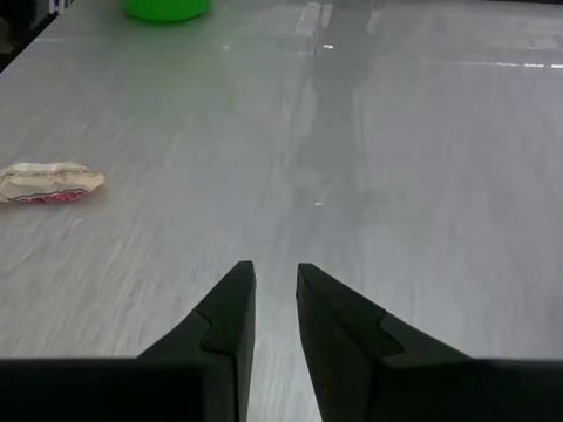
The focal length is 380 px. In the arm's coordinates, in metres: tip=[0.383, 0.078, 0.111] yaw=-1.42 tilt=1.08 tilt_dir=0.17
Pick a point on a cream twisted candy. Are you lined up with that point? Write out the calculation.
Cream twisted candy: pixel (26, 183)
Going straight down, the gripper lands at: (269, 393)
Offset right in the image ≈ -0.157 m
Offset up in the image ≈ 0.123 m
Image right, in the arm's axes = (cos(yaw), sin(yaw)) = (cos(-1.42), sin(-1.42)) = (0.150, -0.989)
Image up, in the arm's axes = (-sin(yaw), cos(yaw)) = (0.989, 0.150)
Move = offset right × image right + offset up × image up = -0.157 × (0.150, -0.989) + 0.123 × (0.989, 0.150) = (0.098, 0.174) m
Goal = tip + move = (0.383, 0.078) + (0.098, 0.174) = (0.481, 0.252) m
Distance to move = √(0.098² + 0.174²) = 0.200 m
Lined up (within 0.02 m)? 0.200 ≥ 0.02, so no
